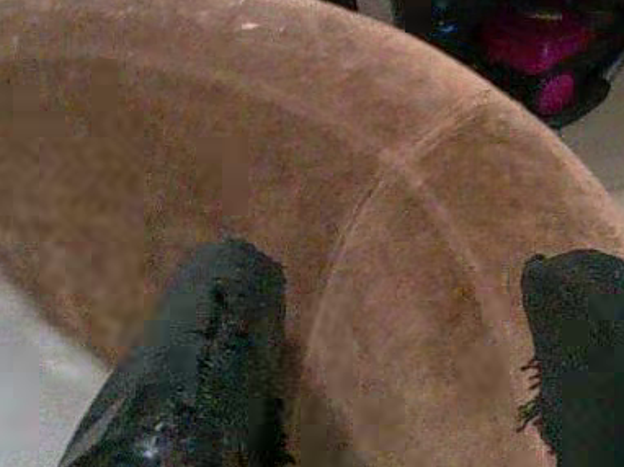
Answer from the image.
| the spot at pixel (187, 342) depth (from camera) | 0.071 meters |
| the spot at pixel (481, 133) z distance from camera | 0.324 meters |
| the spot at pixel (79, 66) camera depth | 0.432 meters |
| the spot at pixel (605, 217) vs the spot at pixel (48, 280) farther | the spot at pixel (48, 280) |
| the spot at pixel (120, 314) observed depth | 0.443 meters |
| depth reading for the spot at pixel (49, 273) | 0.456 meters |
